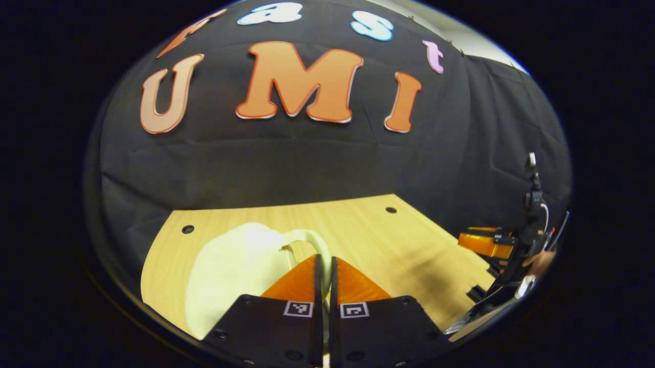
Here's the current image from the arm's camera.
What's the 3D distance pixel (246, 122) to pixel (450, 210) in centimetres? 138.2 cm
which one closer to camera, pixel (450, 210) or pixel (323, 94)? pixel (323, 94)
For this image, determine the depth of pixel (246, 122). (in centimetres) 46.2 cm
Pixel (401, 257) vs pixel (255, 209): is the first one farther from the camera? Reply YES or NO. NO
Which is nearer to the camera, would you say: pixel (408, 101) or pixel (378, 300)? pixel (378, 300)
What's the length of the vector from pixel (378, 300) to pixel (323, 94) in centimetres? 60.3 cm
